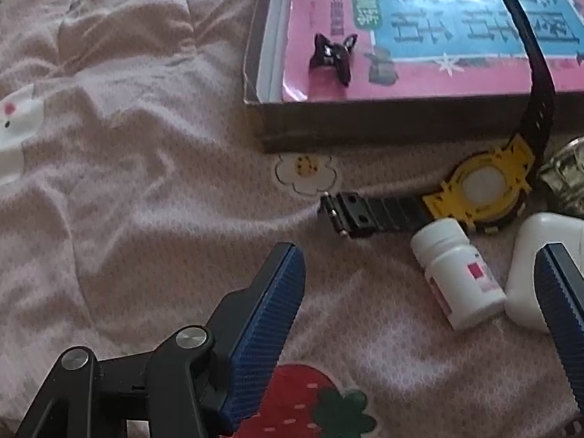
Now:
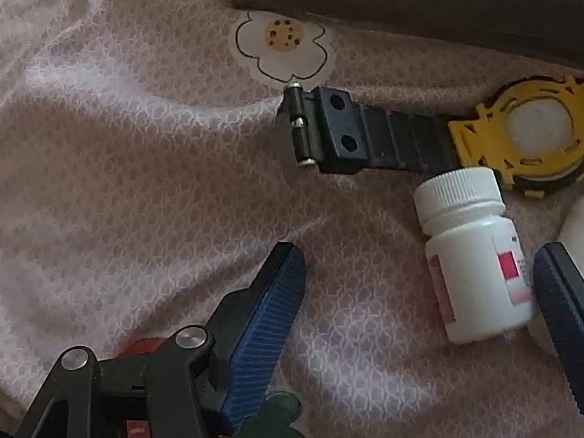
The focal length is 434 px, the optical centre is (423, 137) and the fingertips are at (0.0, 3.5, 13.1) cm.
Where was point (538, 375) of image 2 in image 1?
[523, 345]
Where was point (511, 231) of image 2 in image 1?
[474, 251]
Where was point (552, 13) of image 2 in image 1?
[478, 110]
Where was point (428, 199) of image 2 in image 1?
[418, 244]
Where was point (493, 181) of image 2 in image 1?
[457, 225]
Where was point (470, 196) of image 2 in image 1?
[443, 236]
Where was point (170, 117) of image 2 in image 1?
[251, 228]
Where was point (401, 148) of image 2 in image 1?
[395, 219]
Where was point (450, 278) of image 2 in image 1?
[443, 289]
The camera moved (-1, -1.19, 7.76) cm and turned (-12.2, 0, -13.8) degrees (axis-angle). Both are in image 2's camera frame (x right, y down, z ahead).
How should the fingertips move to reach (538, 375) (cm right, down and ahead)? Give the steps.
In image 1: (523, 345)
Lens distortion: noticeable, but triangulation still works here
Corrected for the turn = (523, 345) rotated by (12.2, 0, 13.8) degrees = (477, 257)
Shift in y = 257 - 375 = -118 px
Pixels from centre = 257 - 137 = 120 px
Depth = (focal length × move down - pixels from centre × move ahead) / shift = (434 × (-1.19) - 120 × 7.76) / (-118) = (-516.46 - 931.2) / (-118) = -1447.66 / (-118) = 12.3 cm
Right of the camera ≈ 3.7 cm
Down from the camera ≈ 7.8 cm
Offset = (right, down, depth) - fingertips = (3.7, 7.8, 12.3) - (0.0, 3.5, 13.1) = (3.7, 4.3, -0.8) cm
Would closing now pinch that exact spot? no
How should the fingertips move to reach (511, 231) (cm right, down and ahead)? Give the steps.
In image 1: (474, 251)
Lens distortion: small
Corrected for the turn = (474, 251) rotated by (12.2, 0, 13.8) degrees = (455, 165)
Shift in y = 165 - 231 = -66 px
Pixels from centre = 165 - 137 = 28 px
Depth = (focal length × move down - pixels from centre × move ahead) / shift = (434 × (-1.19) - 28 × 7.76) / (-66) = (-516.46 - 217.28) / (-66) = -733.74 / (-66) = 11.1 cm
Right of the camera = (x - centre x) × depth / focal length = (511 - 423) × 11.1 / 434 = 2.3 cm
Down from the camera = (y - centre y) × depth / focal length = (231 - 137) × 11.1 / 434 = 2.4 cm
Offset = (right, down, depth) - fingertips = (2.3, 2.4, 11.1) - (0.0, 3.5, 13.1) = (2.3, -1.1, -2.0) cm
Would closing now pinch that exact spot? maybe
